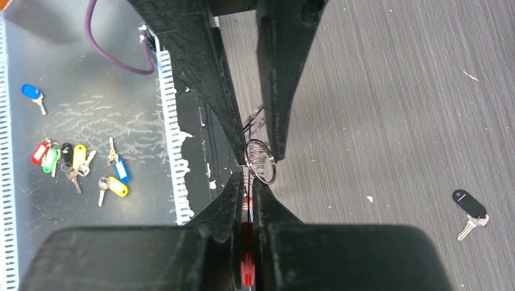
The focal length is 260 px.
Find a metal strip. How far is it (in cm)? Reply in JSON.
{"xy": [176, 136], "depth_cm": 46.5}
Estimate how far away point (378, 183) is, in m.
0.40
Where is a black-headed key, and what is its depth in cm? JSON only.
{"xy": [467, 202], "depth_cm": 37.9}
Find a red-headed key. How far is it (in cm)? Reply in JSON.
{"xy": [44, 145], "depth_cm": 50.4}
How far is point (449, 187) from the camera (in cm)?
38.7
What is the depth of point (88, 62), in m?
0.51
